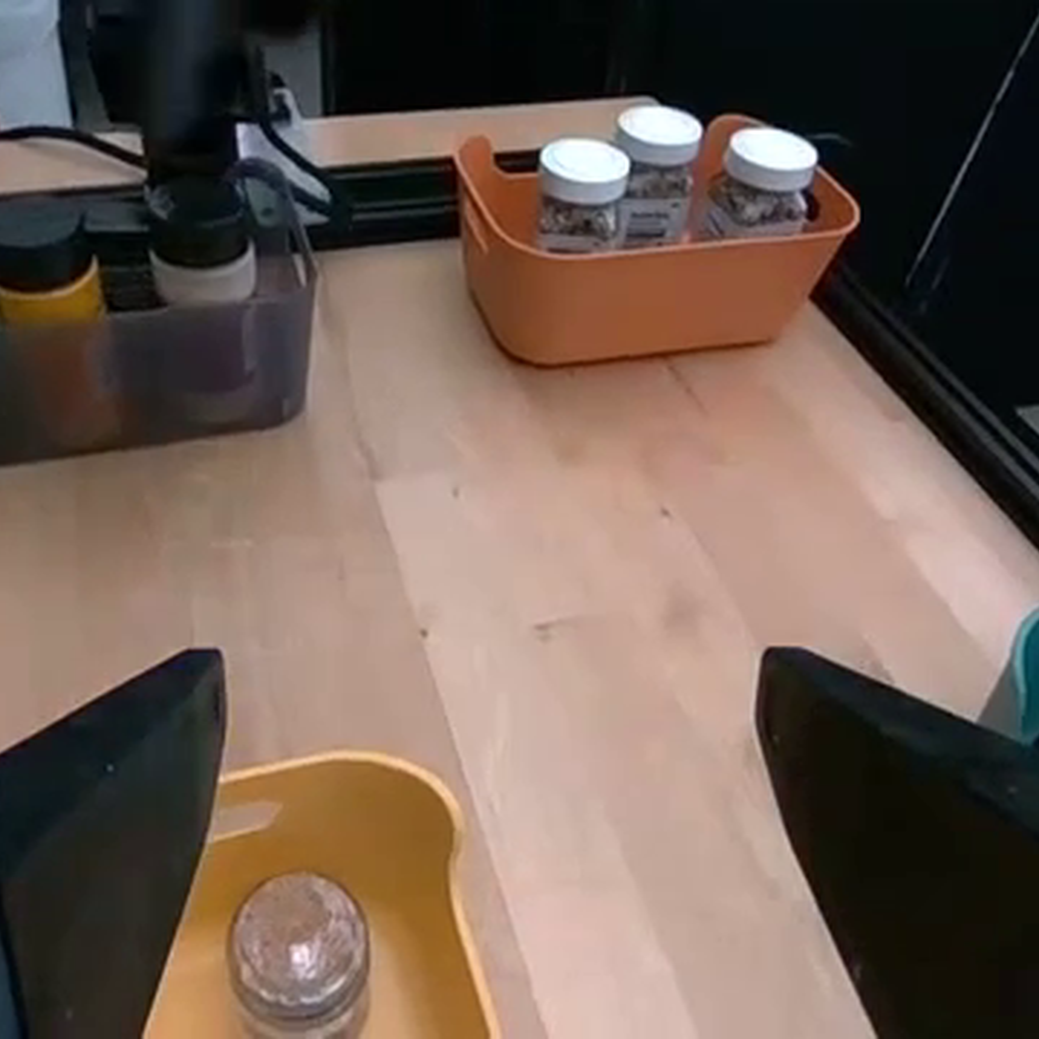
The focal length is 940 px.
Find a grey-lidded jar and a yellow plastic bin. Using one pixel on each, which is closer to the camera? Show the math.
Grey-lidded jar: pixel (581, 163), depth ≈ 46.5 cm
Yellow plastic bin: pixel (350, 818), depth ≈ 28.1 cm
Compare the depths: 28.1 < 46.5
Closer to the camera: yellow plastic bin
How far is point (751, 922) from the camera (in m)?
0.320
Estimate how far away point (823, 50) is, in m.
1.205
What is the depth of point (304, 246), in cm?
44.1
